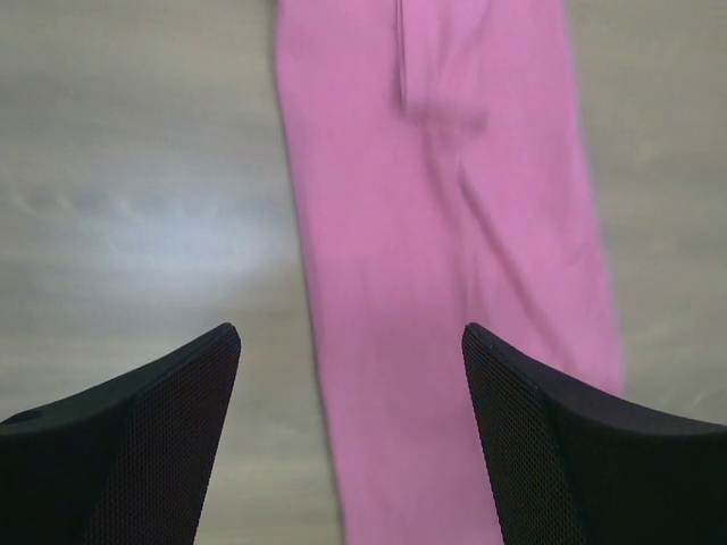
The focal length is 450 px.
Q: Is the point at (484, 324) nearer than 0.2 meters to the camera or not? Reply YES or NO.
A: NO
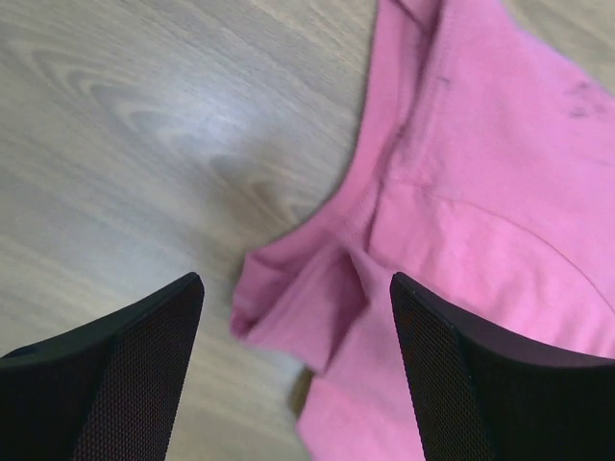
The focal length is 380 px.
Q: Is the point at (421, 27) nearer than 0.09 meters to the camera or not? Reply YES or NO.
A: NO
